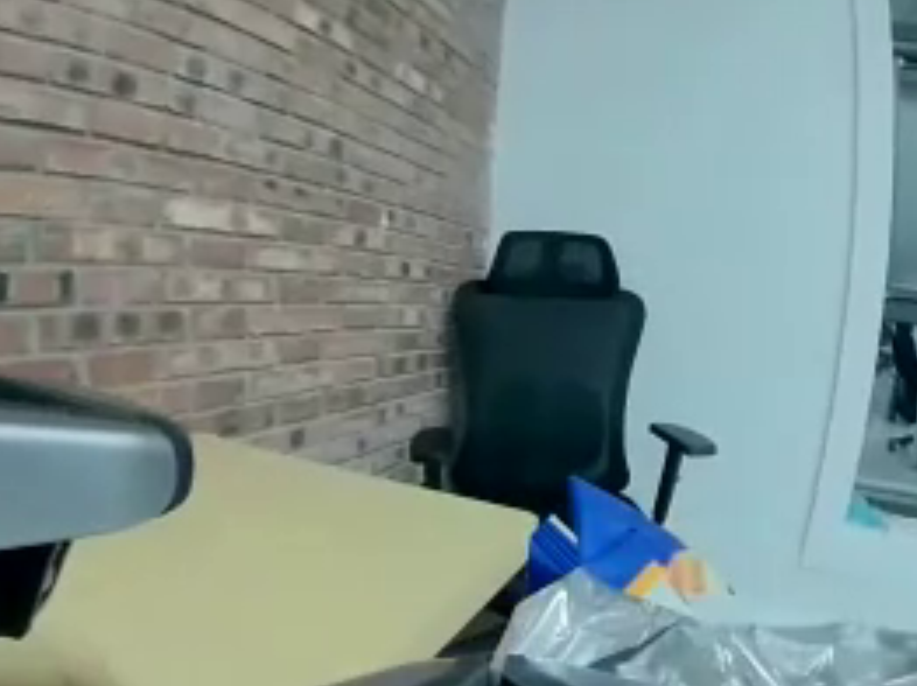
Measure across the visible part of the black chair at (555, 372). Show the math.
True size ≈ 46.9 cm
Endpoints: (453, 347), (623, 389)
Size in pixels = sqrt((623 - 453)^2 + (389 - 347)^2) = 175 px
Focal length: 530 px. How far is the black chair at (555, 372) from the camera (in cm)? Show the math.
Distance = focal length * true size / size in pixels = 530 * 46.9 / 175 = 142.0 cm
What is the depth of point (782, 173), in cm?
123.4
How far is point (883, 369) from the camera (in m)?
1.519
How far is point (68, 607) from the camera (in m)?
0.311
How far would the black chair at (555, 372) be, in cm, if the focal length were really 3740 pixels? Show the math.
Distance = focal length * true size / size in pixels = 3740 * 46.9 / 175 = 1002.3 cm
